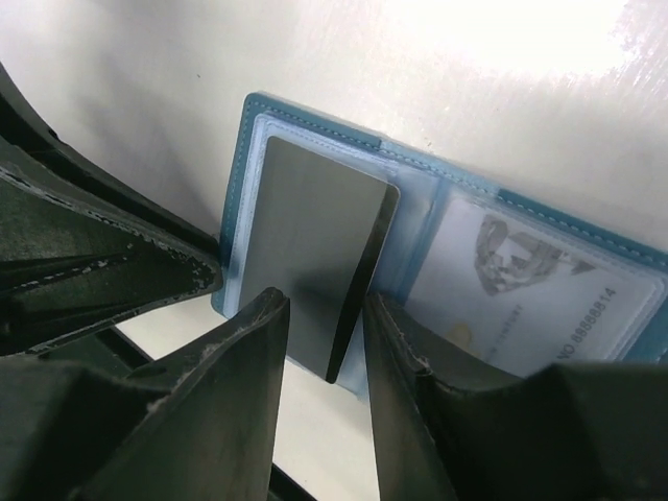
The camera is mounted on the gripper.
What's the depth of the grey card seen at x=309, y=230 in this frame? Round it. 15 centimetres or so.
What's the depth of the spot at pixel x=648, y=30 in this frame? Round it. 10 centimetres or so.
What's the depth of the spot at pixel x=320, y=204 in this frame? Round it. 15 centimetres or so.
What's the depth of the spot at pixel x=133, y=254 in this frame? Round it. 15 centimetres or so.
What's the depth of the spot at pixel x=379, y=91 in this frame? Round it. 14 centimetres or so.
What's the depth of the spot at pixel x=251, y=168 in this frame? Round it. 17 centimetres or so.
